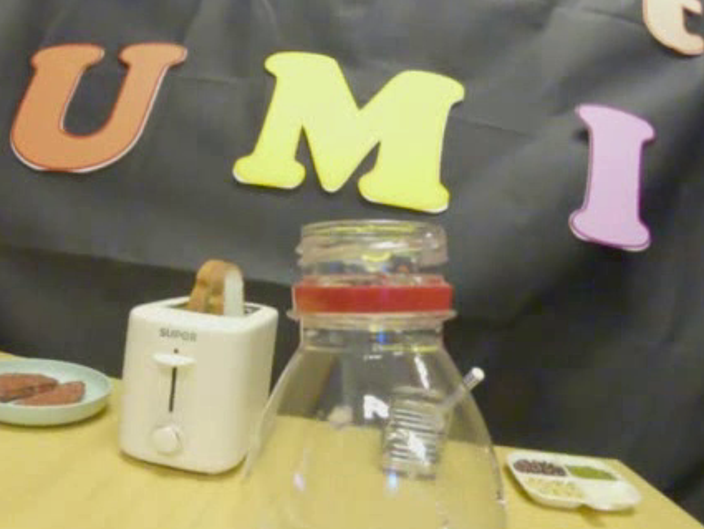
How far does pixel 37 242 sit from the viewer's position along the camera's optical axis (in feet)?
2.629

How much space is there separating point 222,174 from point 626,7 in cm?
93.2

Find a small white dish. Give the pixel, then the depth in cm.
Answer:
[570, 483], 52.1 cm

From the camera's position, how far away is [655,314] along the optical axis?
33.24 inches

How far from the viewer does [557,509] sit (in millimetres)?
461

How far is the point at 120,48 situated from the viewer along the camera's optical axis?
86.7cm

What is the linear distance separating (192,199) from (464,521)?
0.800 metres

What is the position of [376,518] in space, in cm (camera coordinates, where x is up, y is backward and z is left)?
(-5.0, -8.4, -0.4)

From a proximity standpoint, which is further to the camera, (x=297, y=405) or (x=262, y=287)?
(x=262, y=287)

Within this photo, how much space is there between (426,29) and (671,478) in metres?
1.054

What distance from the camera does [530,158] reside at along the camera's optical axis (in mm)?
860

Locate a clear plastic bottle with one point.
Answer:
(373, 506)

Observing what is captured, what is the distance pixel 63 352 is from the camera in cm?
77.9

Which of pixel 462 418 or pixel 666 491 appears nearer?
pixel 462 418

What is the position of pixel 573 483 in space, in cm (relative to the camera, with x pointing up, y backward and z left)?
(-27.1, -52.3, -25.1)

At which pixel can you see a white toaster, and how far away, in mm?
[194,385], 432 mm

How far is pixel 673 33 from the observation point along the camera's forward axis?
94.1 cm

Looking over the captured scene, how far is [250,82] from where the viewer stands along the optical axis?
0.861m

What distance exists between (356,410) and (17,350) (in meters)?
0.902

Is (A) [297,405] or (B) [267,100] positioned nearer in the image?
(A) [297,405]
